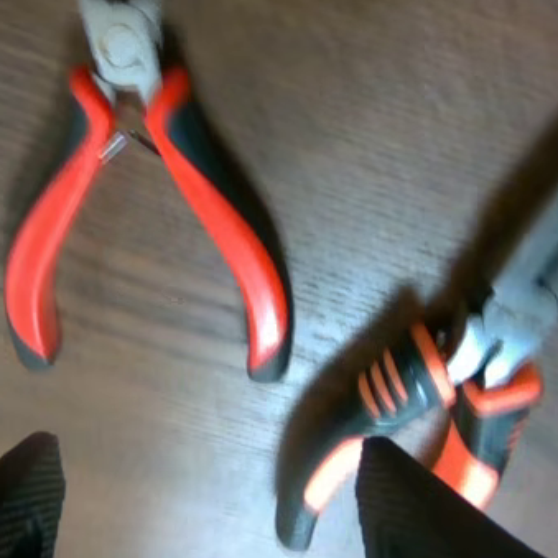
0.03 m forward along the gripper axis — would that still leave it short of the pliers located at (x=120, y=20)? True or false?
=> true
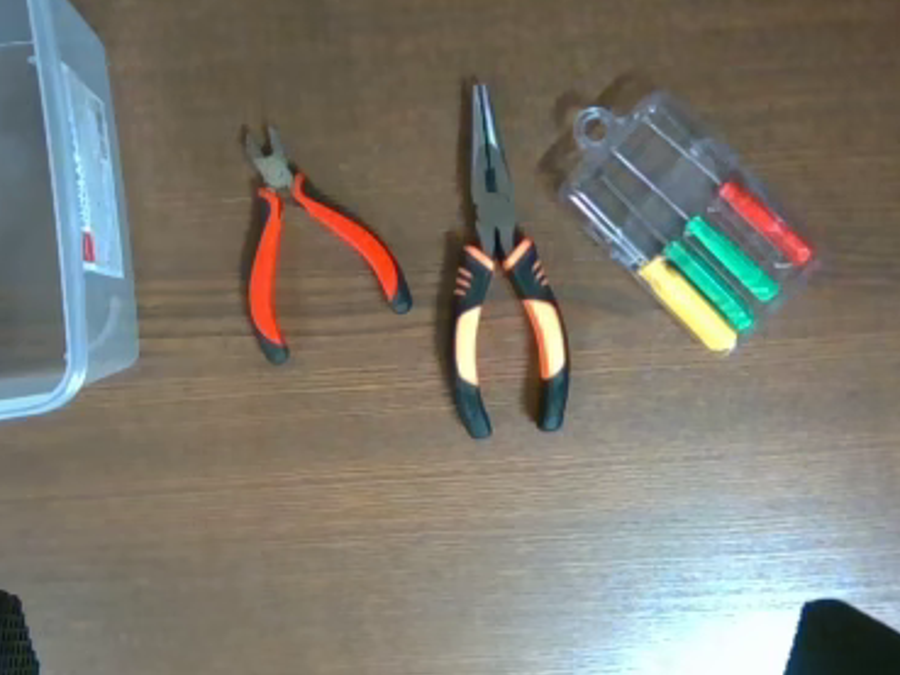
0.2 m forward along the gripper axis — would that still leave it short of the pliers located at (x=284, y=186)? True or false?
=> true
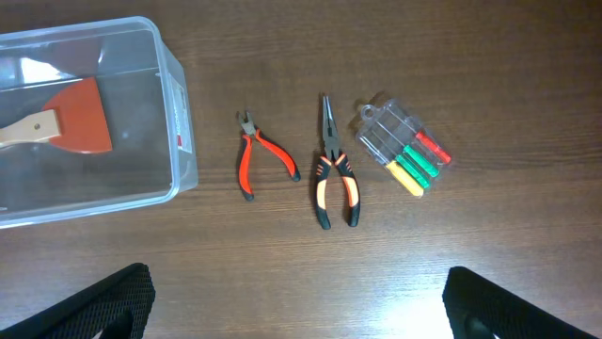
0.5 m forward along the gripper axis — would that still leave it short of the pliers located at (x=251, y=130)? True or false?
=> false
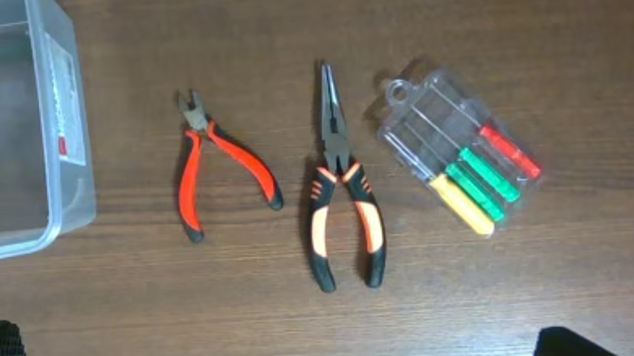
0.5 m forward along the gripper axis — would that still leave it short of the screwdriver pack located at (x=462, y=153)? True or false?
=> false
